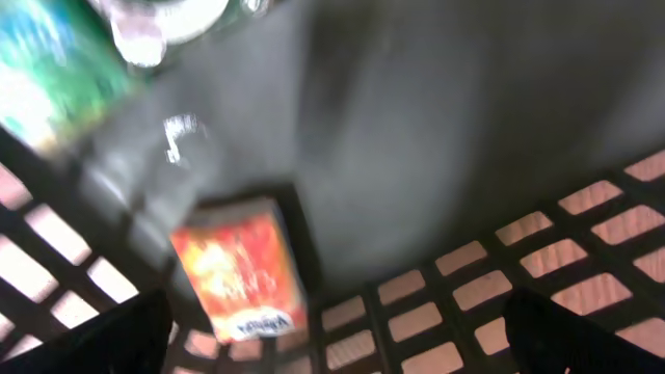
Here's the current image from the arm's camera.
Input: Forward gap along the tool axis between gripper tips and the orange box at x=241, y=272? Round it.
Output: 6 cm
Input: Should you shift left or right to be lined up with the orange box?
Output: Left
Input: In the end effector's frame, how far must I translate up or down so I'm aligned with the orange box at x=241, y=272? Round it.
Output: 4 cm down
